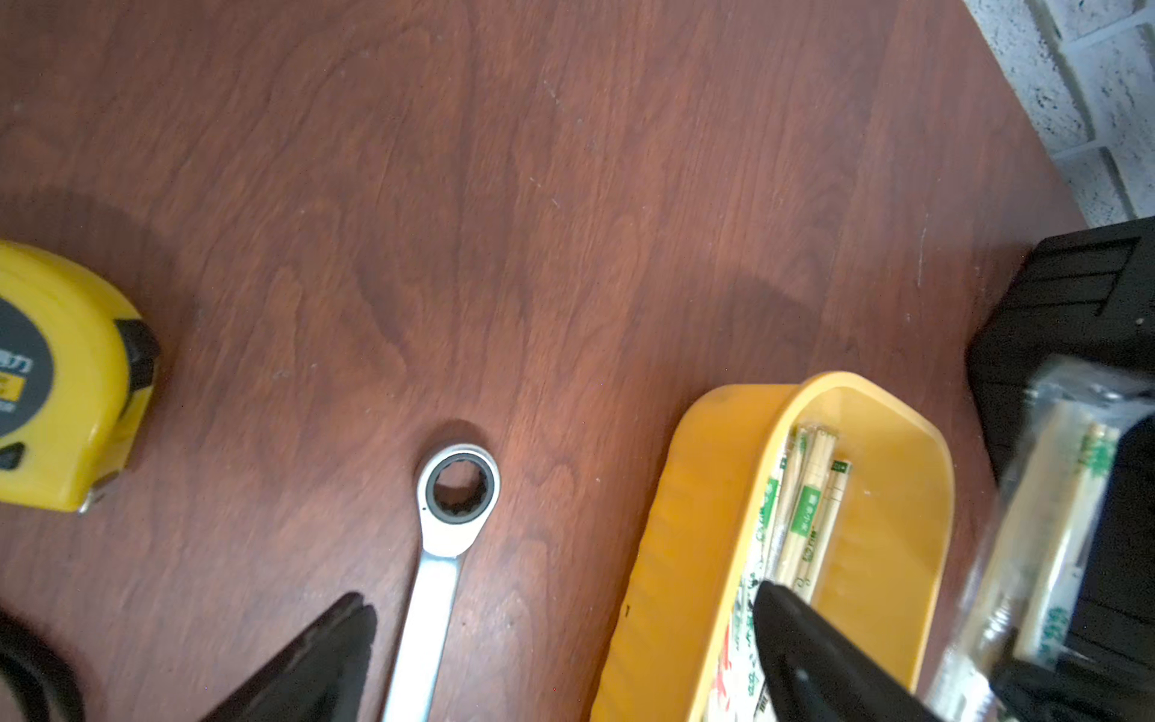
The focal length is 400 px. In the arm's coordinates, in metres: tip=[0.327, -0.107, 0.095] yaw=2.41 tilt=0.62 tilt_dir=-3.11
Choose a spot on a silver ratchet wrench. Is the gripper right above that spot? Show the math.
Silver ratchet wrench: pixel (444, 519)
Where the gripper would land: (488, 494)
Offset right in the picture ≈ -0.017 m
Offset up in the picture ≈ -0.006 m
Picture right, in the arm's axes = (cos(yaw), sin(yaw)) = (cos(2.41), sin(2.41)) = (-0.744, 0.668)
Picture up, in the arm's axes = (-sin(yaw), cos(yaw)) = (-0.668, -0.744)
Move = offset right × picture right + offset up × picture up = -0.017 × (-0.744, 0.668) + (-0.006) × (-0.668, -0.744) = (0.017, -0.007) m
New position = tip + move = (0.327, -0.107) + (0.017, -0.007) = (0.344, -0.114) m
Distance to move = √(0.017² + (-0.007)²) = 0.018 m
Lined up (within 0.02 m)? 0.018 < 0.02, so yes
